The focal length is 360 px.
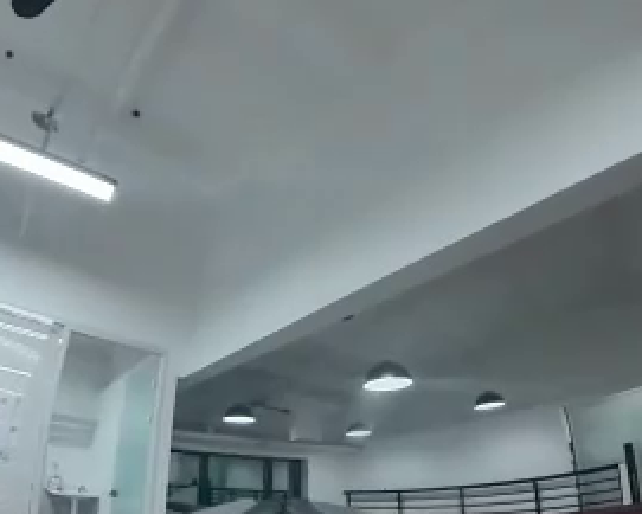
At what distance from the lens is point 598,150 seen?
1.257 meters

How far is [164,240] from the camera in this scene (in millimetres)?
3530

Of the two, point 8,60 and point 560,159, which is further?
point 8,60

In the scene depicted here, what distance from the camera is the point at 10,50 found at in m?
1.942

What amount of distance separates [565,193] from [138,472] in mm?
3518

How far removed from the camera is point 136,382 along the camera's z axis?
3130 mm

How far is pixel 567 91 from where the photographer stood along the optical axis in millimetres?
1457

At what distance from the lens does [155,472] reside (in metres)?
2.422

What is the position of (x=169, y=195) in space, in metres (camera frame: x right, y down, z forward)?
(-1.386, -0.607, 3.181)

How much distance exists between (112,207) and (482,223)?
3.156m

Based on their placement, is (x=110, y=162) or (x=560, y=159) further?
(x=110, y=162)

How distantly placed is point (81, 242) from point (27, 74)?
1.538 metres

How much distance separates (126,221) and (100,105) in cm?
121.0

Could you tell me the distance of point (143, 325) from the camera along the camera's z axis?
3040mm

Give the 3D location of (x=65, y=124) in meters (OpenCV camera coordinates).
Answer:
(-2.009, -1.161, 2.478)

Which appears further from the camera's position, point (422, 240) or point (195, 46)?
point (195, 46)

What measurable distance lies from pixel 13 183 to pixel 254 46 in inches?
89.19

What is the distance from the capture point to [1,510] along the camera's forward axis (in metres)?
1.538

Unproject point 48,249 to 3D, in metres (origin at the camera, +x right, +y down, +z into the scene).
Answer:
(-2.431, -0.158, 2.733)

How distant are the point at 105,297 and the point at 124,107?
164.5cm

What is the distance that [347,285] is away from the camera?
1971 mm

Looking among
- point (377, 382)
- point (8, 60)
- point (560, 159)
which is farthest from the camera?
point (377, 382)

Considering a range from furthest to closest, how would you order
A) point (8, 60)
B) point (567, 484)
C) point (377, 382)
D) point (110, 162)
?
point (567, 484)
point (377, 382)
point (110, 162)
point (8, 60)
